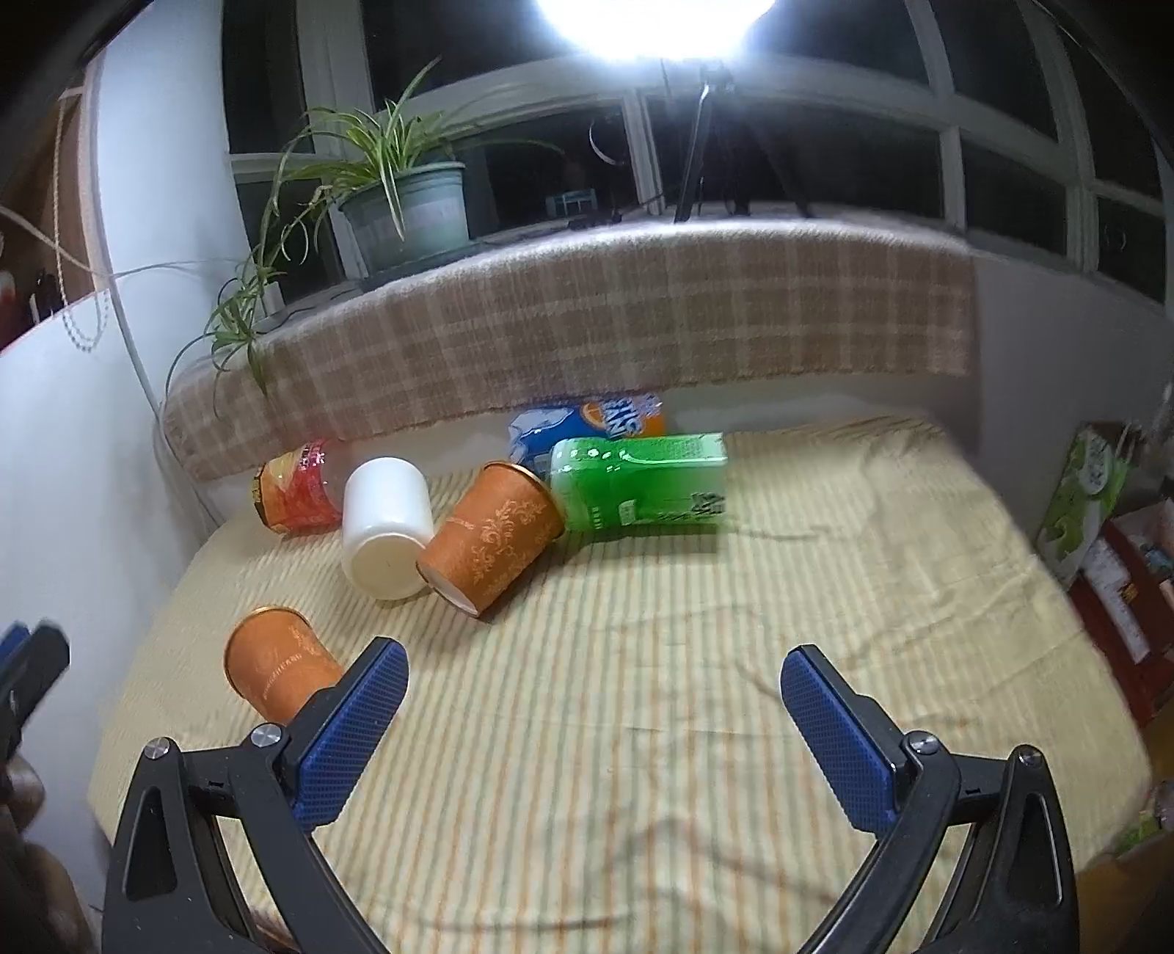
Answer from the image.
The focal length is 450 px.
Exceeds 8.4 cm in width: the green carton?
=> No
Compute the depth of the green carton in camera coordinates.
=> Approximately 29.2 cm
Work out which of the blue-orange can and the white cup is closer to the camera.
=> The white cup
